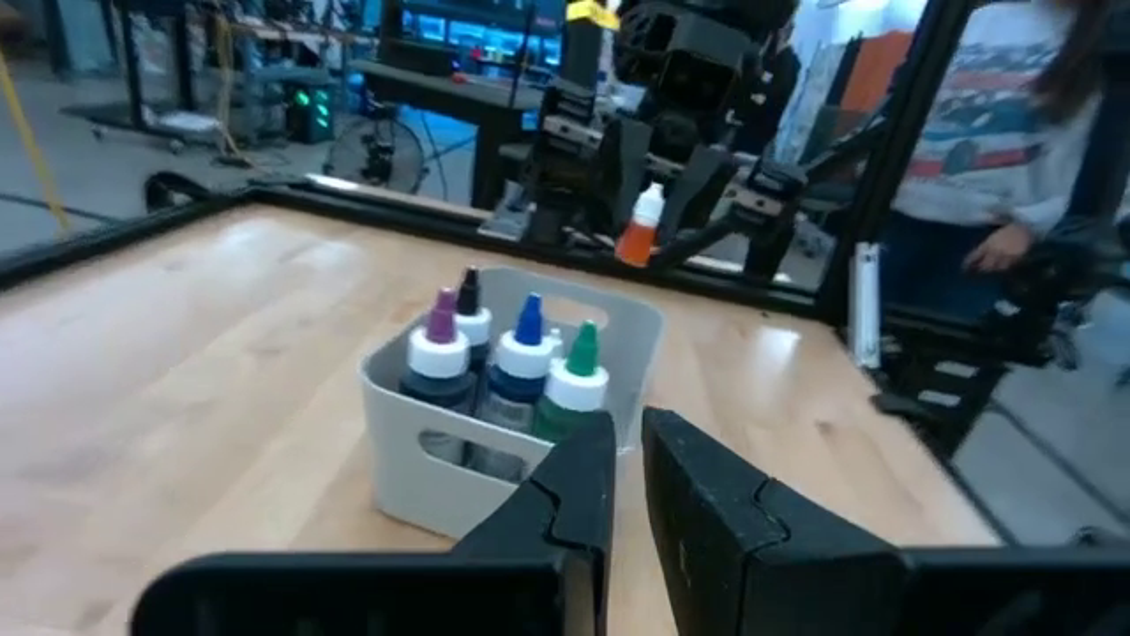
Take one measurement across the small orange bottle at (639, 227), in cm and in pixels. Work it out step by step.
Actual span: about 4.8 cm
Opposite edges: (629, 264), (652, 185)
Span in the image = sqrt((652 - 629)^2 + (264 - 185)^2) = 82 px
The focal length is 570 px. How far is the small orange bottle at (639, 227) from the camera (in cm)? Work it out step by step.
Depth = focal length * actual span / span in the image = 570 * 4.8 / 82 = 33.4 cm
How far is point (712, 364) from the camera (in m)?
0.54
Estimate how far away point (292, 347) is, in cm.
42.4
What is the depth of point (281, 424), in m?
0.34
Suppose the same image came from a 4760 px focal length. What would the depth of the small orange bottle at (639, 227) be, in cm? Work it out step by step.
Depth = focal length * actual span / span in the image = 4760 * 4.8 / 82 = 278.6 cm
